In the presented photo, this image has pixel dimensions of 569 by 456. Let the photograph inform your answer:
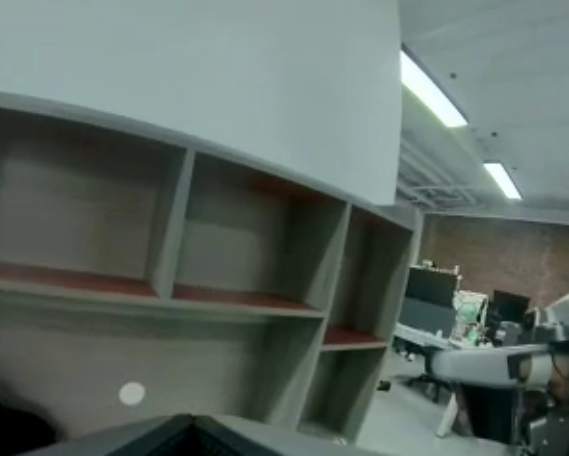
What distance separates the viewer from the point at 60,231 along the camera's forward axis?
35.7cm

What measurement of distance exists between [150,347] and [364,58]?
907mm

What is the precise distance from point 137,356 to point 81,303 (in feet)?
0.48

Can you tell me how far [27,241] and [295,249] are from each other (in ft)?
1.65

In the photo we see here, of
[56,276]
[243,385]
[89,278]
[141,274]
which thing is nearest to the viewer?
[56,276]

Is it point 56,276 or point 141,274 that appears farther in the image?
point 141,274

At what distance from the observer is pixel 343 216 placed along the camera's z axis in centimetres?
55.0

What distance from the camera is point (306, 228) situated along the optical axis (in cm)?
61.2

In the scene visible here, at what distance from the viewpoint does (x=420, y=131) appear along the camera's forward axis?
3510 millimetres

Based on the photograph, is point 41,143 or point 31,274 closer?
point 31,274

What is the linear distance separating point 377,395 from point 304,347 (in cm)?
271.5

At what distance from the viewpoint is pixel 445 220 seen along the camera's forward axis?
17.555 feet

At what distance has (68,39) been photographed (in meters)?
0.36

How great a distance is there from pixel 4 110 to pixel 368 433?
2.56 metres

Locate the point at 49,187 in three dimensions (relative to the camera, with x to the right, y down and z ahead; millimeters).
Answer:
(-348, -75, 345)

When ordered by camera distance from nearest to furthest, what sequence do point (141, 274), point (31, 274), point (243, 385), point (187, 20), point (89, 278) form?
point (31, 274) → point (89, 278) → point (141, 274) → point (187, 20) → point (243, 385)

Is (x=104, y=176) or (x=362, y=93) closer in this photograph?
(x=104, y=176)

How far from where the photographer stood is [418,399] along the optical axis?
2.75 meters

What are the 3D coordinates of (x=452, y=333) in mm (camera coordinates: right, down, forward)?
(1436, 813, 2309)

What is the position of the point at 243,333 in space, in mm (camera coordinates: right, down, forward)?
(-79, 219, 574)

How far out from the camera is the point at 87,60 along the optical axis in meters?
0.38

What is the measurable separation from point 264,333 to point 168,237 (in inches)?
13.81

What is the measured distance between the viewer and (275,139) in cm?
61.6
